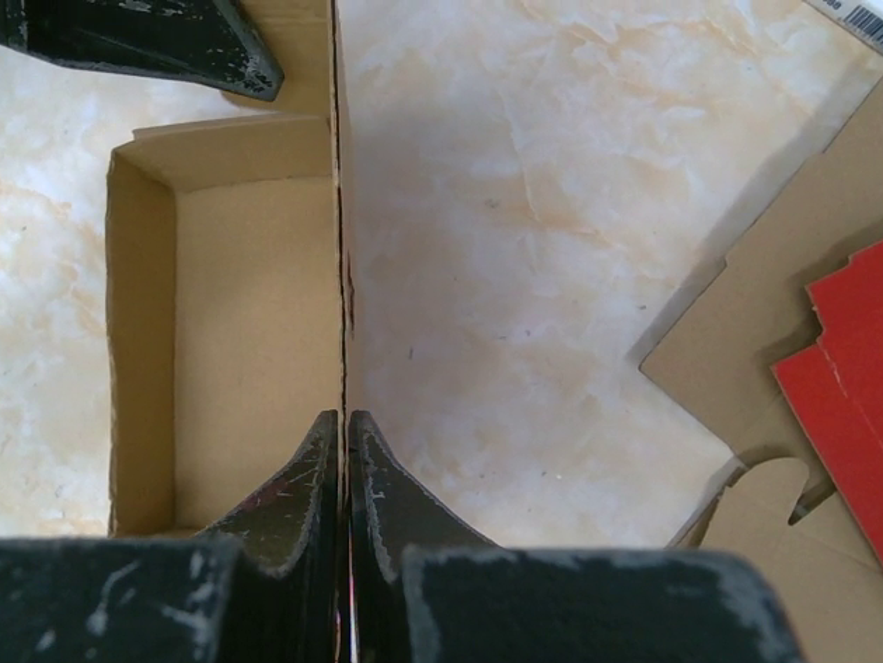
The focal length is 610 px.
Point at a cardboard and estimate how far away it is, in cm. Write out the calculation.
Pixel: (224, 209)
Edges: (108, 269), (344, 266)
Span in pixels = √((344 - 108)² + (269 - 266)²) = 236 px
True span ≈ 10.7 cm
Depth = focal length · true span / span in pixels = 610 · 10.7 / 236 = 27.7 cm
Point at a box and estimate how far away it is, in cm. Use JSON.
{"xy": [872, 188], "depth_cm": 25.8}
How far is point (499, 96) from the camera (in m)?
0.30
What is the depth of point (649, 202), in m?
0.29
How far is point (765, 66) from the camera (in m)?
0.29
